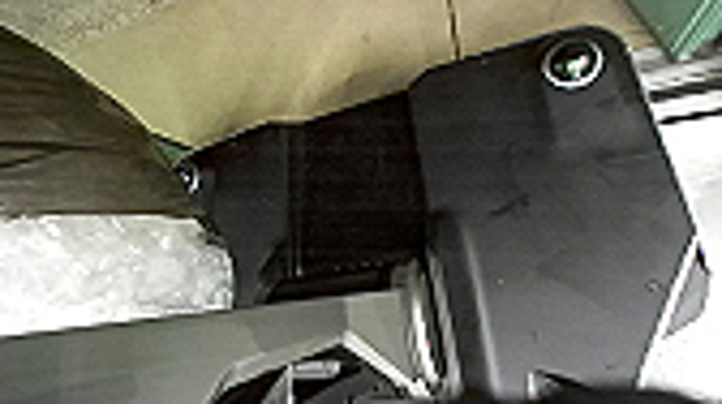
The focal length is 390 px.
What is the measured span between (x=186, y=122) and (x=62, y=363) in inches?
37.31

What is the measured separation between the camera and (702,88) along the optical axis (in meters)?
0.546

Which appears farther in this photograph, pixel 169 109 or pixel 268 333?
pixel 169 109

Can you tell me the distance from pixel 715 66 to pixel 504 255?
1.329ft

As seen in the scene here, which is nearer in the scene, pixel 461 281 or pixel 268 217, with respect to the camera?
pixel 461 281

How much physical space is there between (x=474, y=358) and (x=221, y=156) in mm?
457

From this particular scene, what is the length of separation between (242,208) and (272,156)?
0.087 m

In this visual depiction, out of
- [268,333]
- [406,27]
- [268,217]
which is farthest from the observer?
[406,27]

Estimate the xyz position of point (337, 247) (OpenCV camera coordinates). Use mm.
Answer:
(-28, 58, 492)

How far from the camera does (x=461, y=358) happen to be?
0.388 metres

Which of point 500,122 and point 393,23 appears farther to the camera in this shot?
point 393,23

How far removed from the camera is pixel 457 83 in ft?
1.509

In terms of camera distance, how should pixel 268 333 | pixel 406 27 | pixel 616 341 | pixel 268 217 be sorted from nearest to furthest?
pixel 268 333 < pixel 616 341 < pixel 268 217 < pixel 406 27

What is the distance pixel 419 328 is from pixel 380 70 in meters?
0.603

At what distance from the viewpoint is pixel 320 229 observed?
0.510 metres

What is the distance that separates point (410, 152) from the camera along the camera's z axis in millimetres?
474

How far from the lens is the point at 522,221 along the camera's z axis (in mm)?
404

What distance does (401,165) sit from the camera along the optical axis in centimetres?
47.5

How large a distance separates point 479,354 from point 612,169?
227 mm

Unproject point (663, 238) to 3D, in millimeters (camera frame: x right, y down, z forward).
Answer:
(279, 34, 355)

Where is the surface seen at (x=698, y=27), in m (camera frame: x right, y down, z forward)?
(0.343, -0.177, 0.392)

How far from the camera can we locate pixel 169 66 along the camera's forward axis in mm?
1000

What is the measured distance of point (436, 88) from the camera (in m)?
0.469
